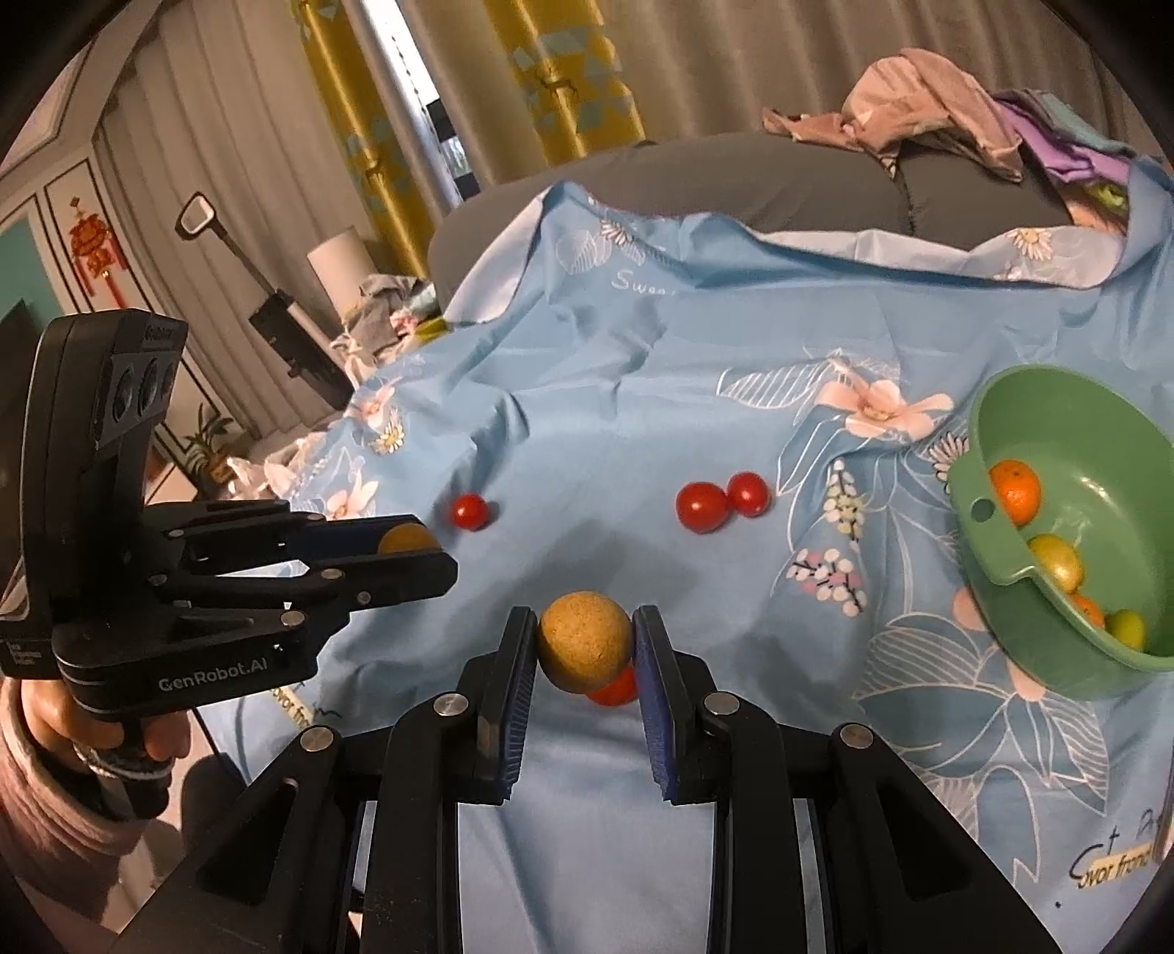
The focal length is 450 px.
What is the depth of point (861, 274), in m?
0.427
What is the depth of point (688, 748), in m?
0.070
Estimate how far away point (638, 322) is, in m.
0.451
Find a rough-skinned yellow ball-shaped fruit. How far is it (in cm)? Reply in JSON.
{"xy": [585, 641], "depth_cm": 10.5}
